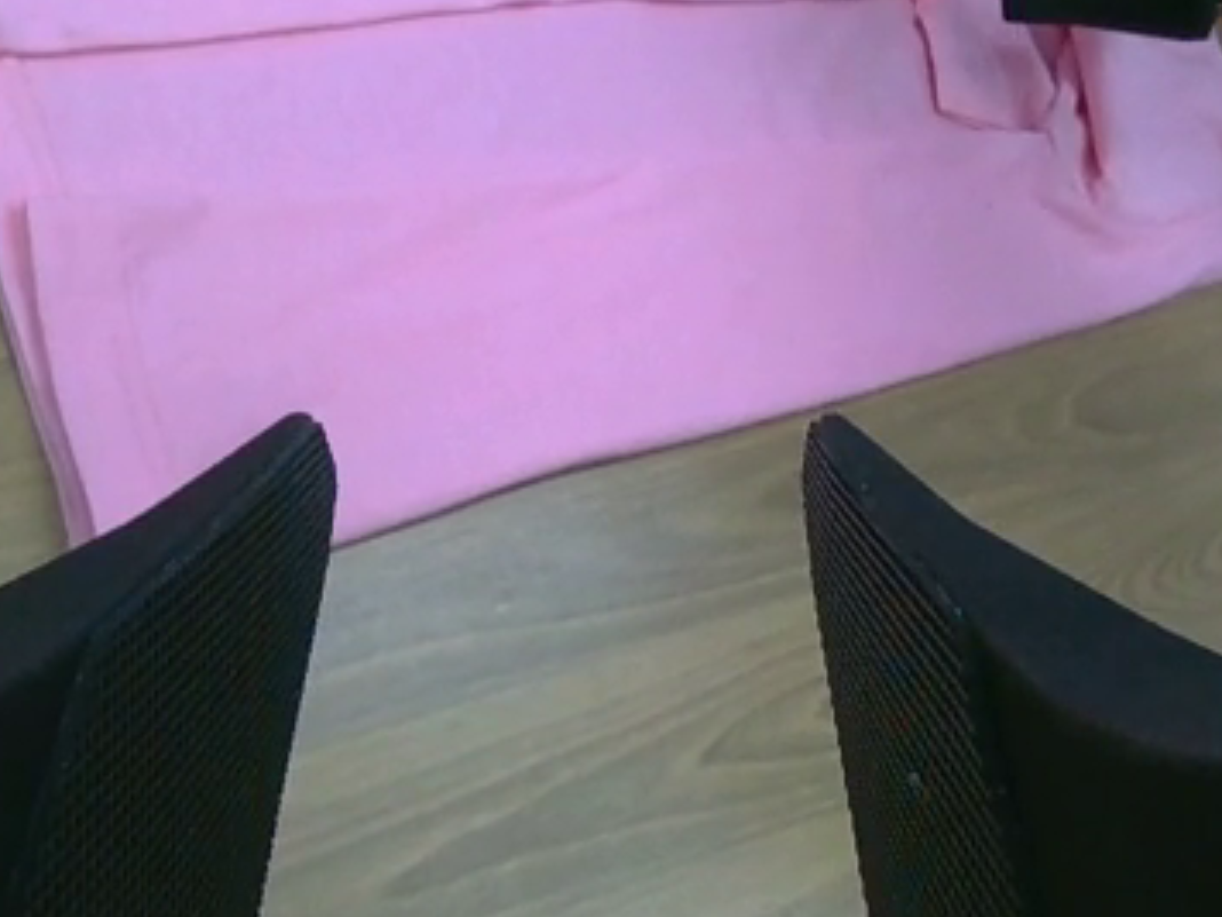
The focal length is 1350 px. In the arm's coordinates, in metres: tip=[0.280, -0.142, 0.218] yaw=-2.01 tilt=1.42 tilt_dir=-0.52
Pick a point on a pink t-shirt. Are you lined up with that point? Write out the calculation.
Pink t-shirt: at (506, 128)
Where the gripper would land if lowered straight down: (150, 740)
Gap right in the image ~ 0.080 m
Gap up in the image ~ 0.198 m
Image right, in the arm's axes = (cos(yaw), sin(yaw)) = (cos(-2.01), sin(-2.01)) = (-0.425, -0.905)
Image up, in the arm's axes = (-sin(yaw), cos(yaw)) = (0.905, -0.425)
Move = gap right * image right + gap up * image up = 0.080 * (-0.425, -0.905) + 0.198 * (0.905, -0.425) = (0.145, -0.157) m
Target = tip + move = (0.280, -0.142) + (0.145, -0.157) = (0.425, -0.299) m
Length of the move = sqrt(0.145**2 + (-0.157)**2) = 0.214 m
Lined up (within 0.02 m)? 0.214 >= 0.02, so no
